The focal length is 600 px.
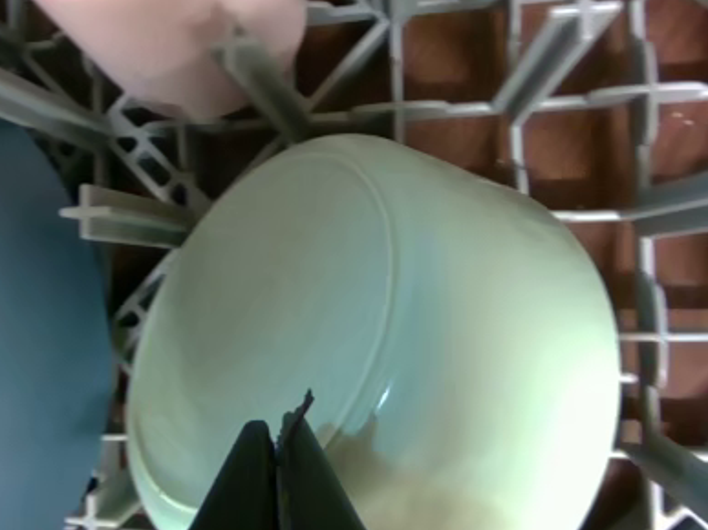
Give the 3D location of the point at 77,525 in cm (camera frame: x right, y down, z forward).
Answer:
(-9.4, 8.9, 19.2)

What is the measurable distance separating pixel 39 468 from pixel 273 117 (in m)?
0.121

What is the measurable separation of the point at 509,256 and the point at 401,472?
0.151 ft

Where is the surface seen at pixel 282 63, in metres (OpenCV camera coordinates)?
(-0.023, -0.064, 0.186)

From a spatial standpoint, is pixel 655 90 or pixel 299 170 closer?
pixel 299 170

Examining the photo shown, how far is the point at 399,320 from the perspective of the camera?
111mm

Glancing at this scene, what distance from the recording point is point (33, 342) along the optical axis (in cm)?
14.8

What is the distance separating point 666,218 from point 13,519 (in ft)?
0.656

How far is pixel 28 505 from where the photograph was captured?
0.155 meters

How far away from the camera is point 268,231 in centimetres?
13.4

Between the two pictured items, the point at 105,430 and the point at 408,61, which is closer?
the point at 105,430

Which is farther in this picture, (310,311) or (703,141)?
(703,141)

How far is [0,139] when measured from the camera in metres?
0.156

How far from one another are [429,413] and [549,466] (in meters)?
0.025

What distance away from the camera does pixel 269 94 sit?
16.2cm

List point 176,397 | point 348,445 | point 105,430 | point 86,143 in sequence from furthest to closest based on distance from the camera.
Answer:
1. point 86,143
2. point 105,430
3. point 176,397
4. point 348,445

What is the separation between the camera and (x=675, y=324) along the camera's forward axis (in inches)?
8.47

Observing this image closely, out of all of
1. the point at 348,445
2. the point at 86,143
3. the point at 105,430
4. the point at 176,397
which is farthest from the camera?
the point at 86,143

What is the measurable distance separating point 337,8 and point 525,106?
7.4 cm

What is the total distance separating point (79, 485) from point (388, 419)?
0.116 metres

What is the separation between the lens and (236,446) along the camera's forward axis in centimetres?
8.0

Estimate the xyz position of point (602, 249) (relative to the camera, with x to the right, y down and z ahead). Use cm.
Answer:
(8.2, -0.5, 21.4)

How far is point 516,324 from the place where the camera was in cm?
11.6
